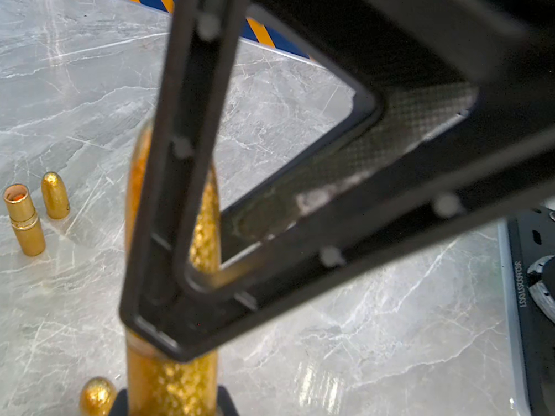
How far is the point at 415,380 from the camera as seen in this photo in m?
0.290

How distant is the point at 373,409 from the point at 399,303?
8.3cm

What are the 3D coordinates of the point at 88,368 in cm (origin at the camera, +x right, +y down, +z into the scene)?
(-11.9, 9.6, 21.7)

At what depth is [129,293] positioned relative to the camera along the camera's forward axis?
0.205 feet

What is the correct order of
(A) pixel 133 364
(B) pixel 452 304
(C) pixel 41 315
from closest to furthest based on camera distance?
1. (A) pixel 133 364
2. (C) pixel 41 315
3. (B) pixel 452 304

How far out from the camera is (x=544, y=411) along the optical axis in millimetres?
300

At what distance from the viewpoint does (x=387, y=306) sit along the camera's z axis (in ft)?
1.045

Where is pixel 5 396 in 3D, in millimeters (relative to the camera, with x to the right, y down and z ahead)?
(-160, 107, 191)

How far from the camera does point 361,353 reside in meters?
0.288

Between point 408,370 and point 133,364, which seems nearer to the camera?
point 133,364

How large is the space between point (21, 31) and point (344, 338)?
19.46 inches

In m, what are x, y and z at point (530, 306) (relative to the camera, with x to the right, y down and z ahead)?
(0.182, 0.069, 0.350)

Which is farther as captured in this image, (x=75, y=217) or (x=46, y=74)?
(x=46, y=74)

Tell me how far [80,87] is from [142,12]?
0.194 m

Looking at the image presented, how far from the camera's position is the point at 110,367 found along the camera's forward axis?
22.2 centimetres

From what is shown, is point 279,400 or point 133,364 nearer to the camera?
point 133,364

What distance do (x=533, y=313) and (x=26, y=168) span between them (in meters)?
0.423

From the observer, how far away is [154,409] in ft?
0.227

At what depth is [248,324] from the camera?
0.228ft

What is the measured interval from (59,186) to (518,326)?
365 millimetres

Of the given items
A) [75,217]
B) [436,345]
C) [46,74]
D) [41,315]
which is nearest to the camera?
[41,315]

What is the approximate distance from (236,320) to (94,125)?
1.123 ft

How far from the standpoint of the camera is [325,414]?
25.5 centimetres
